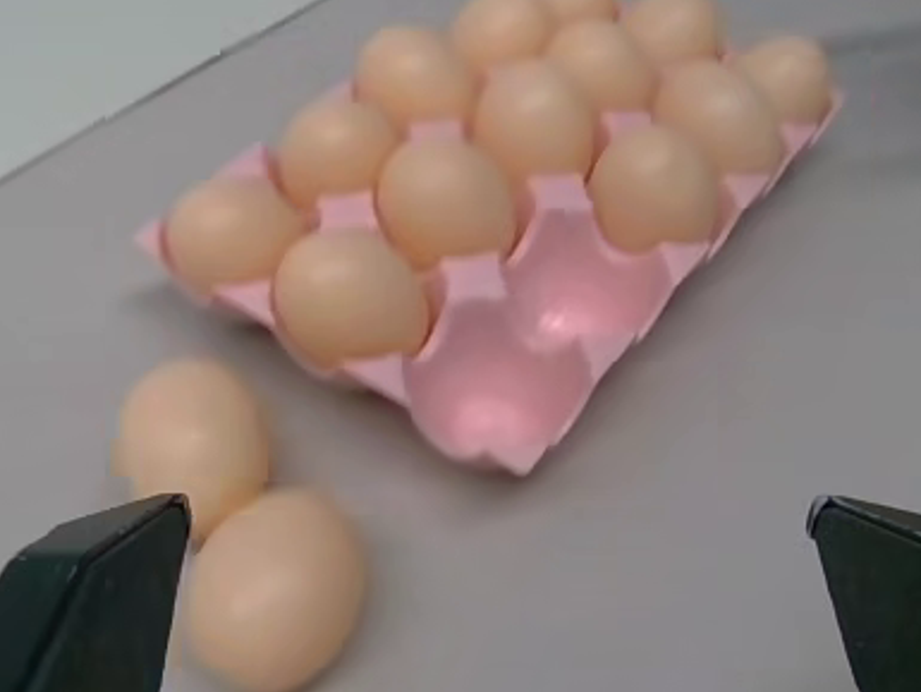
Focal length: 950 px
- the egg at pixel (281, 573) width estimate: 1.5 inches
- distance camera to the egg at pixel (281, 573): 7.6 inches
